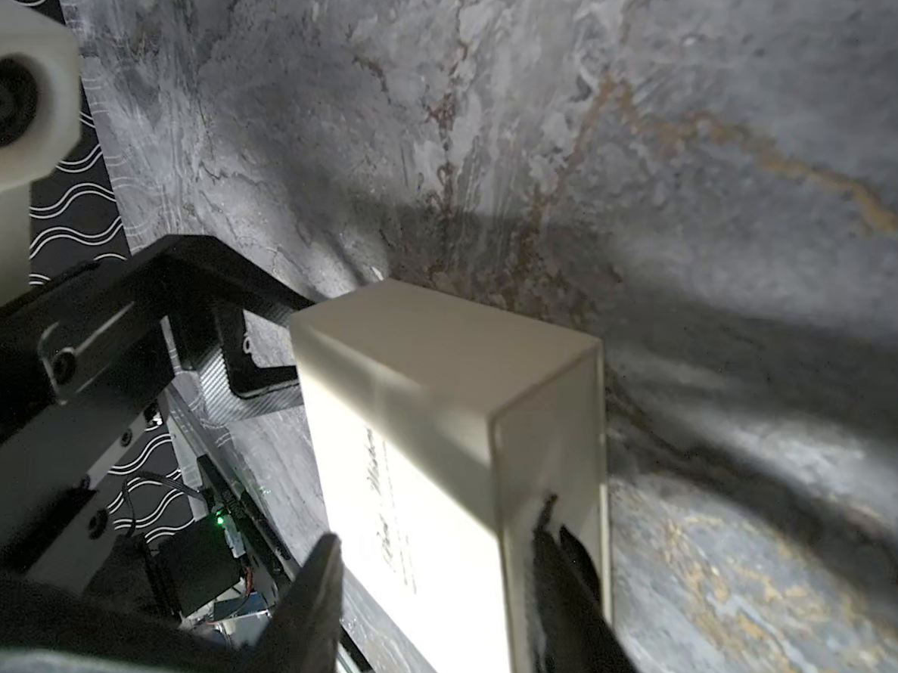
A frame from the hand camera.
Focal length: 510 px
Please report the left/right offset of the box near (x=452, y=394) from the gripper. Measure in centimeters. Reply in plain English.
Centering the tool tip on the box calls for a sideways translation of 0.2 cm to the right.
How far away does the box sit from the point where this was shot? Measure in centimeters. Reply in plain English.
Seen from the camera, the box lies at a depth of 9.5 cm.
How big a vertical shift, in the tool frame, aims the gripper at the box? Measure in centimeters. Reply in plain English.
On the wrist cam picture, the box is away from where the fingers aim, vertically, by 2.7 cm up.
